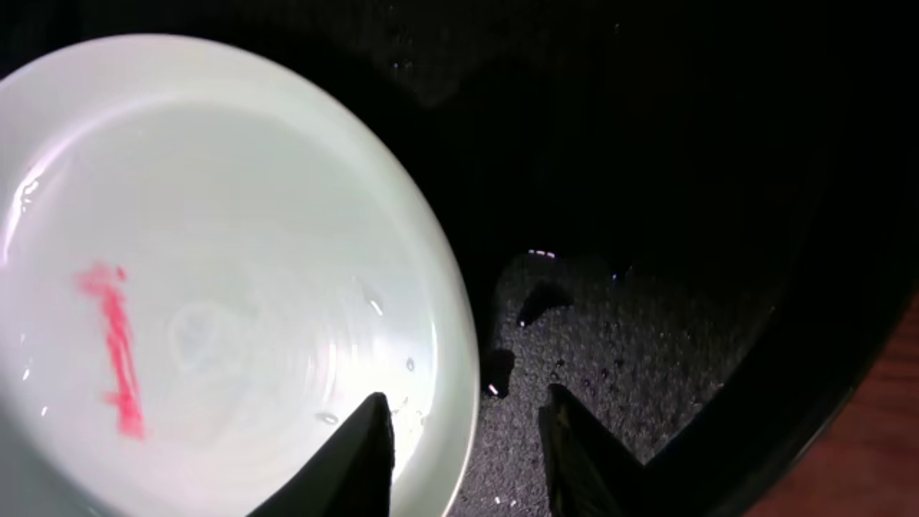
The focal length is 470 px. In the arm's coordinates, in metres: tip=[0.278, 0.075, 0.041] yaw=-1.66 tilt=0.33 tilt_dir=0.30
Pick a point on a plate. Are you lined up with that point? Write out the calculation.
Plate: at (234, 295)
Going straight down, the gripper lands at: (472, 363)
Offset right in the image ≈ -0.077 m
Offset up in the image ≈ 0.016 m
Image right, in the arm's axes = (cos(yaw), sin(yaw)) = (cos(-1.66), sin(-1.66)) = (-0.089, -0.996)
Image up, in the arm's axes = (-sin(yaw), cos(yaw)) = (0.996, -0.089)
Move = offset right · image right + offset up · image up = -0.077 · (-0.089, -0.996) + 0.016 · (0.996, -0.089) = (0.023, 0.075) m
New position = tip + move = (0.278, 0.075) + (0.023, 0.075) = (0.301, 0.150) m
Length of the move = √(0.023² + 0.075²) = 0.078 m
Lined up (within 0.02 m)? 0.078 ≥ 0.02, so no
